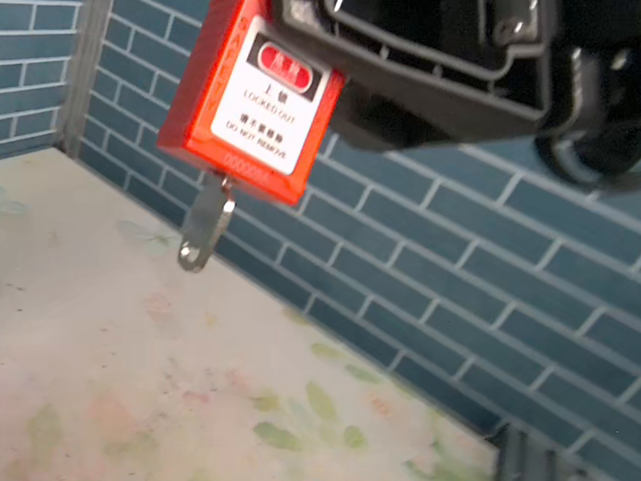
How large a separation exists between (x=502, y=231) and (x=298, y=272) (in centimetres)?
24.6

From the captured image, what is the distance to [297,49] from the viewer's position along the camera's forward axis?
0.474 ft

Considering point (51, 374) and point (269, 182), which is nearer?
point (269, 182)

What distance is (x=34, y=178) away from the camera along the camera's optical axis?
69.2cm

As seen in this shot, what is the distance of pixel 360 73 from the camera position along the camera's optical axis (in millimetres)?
154

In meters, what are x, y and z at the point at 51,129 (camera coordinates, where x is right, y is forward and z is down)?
(-0.443, 0.816, -0.172)

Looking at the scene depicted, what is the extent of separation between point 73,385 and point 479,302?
1.567 feet

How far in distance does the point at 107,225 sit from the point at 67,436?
326 mm

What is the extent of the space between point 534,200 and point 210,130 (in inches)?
23.62

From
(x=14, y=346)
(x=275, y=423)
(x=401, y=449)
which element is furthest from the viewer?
(x=401, y=449)

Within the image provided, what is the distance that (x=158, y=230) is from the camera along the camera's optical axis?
2.418ft

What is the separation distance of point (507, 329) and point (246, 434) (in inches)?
13.54

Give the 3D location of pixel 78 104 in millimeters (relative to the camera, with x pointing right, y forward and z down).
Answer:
(-393, 813, -209)

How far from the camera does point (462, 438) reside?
2.262 feet

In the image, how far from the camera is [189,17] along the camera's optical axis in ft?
2.421

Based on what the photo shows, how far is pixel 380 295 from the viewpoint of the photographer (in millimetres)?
766

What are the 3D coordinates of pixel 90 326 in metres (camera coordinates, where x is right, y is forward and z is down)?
(-0.235, 0.528, 0.087)

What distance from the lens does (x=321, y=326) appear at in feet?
2.643

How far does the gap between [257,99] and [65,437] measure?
38.7cm

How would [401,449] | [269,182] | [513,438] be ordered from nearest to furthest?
1. [269,182]
2. [401,449]
3. [513,438]

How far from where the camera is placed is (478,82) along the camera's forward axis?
6.59 inches

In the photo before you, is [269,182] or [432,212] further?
[432,212]
